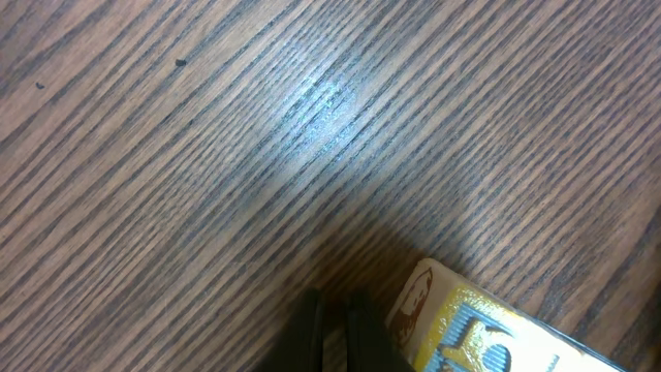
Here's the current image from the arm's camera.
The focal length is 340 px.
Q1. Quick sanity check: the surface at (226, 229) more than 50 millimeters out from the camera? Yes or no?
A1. Yes

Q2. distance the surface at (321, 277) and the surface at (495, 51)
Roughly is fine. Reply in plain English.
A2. Around 83 millimeters, point to point.

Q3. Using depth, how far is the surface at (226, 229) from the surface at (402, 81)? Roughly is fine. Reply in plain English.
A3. Best guess: 68 millimeters.

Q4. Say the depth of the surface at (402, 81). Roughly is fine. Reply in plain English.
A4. 98 millimeters from the camera.

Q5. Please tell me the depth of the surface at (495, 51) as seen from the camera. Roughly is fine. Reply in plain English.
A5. 97 millimeters or so.

